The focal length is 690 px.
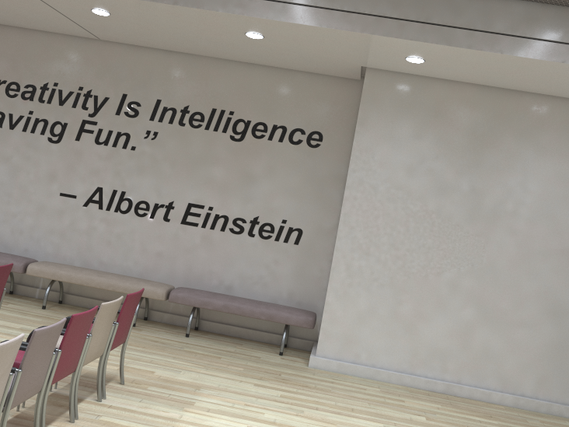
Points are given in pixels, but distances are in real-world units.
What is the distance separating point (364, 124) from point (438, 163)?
95 cm

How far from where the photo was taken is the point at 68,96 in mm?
9150

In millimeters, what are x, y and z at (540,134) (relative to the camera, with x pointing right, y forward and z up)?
(2862, 7720, 885)

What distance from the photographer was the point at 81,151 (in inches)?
360

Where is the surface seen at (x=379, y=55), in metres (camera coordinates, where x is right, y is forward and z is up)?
(0.99, 7.17, 1.63)

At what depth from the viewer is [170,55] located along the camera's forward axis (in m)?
9.00

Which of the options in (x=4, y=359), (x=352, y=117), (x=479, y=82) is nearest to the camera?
(x=4, y=359)

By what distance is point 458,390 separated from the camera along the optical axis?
7.77m

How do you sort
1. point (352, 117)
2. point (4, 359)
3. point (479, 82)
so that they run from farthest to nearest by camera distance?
1. point (352, 117)
2. point (479, 82)
3. point (4, 359)

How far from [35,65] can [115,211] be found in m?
2.21

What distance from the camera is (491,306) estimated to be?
7789 millimetres

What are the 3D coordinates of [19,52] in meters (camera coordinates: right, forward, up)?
(-3.53, 9.21, 2.14)

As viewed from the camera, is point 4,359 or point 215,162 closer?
point 4,359

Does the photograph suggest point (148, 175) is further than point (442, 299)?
Yes

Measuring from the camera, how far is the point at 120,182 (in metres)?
9.08

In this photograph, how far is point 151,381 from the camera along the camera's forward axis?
20.9 feet

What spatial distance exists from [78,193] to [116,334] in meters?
3.90

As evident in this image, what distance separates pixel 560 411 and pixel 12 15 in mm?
7925

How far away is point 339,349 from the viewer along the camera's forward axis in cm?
796

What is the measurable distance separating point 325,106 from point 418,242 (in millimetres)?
2182

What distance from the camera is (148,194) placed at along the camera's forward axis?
29.7ft

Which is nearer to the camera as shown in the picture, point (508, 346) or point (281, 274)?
point (508, 346)

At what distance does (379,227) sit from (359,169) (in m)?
0.71
